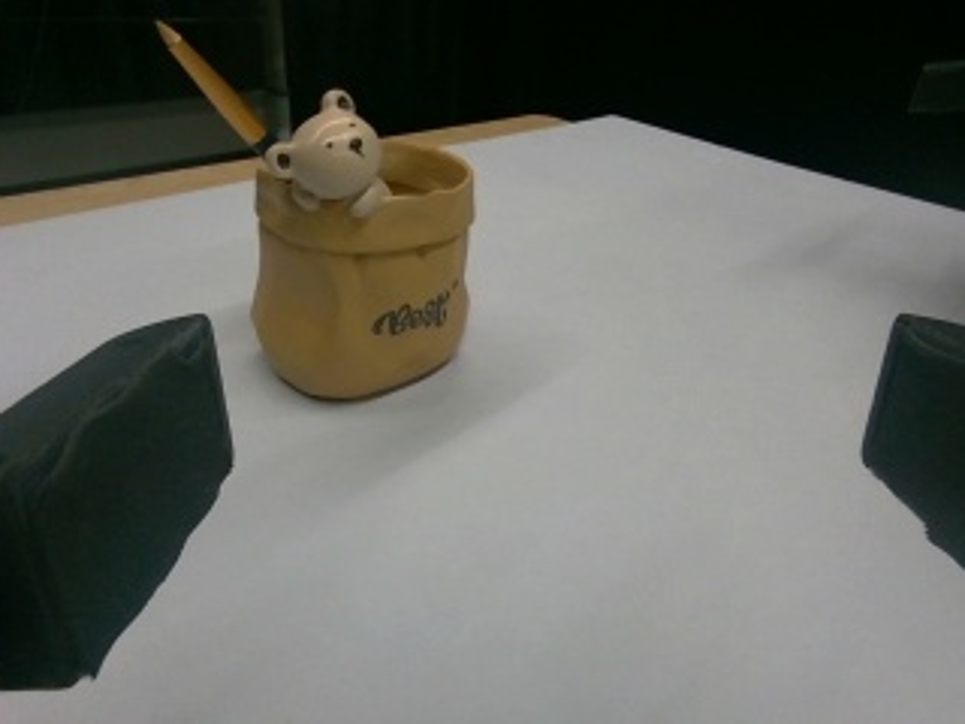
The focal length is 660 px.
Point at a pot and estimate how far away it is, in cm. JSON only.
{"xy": [363, 273], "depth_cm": 22.1}
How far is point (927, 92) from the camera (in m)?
0.35
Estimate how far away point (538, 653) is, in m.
0.17
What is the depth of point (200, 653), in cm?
15.8
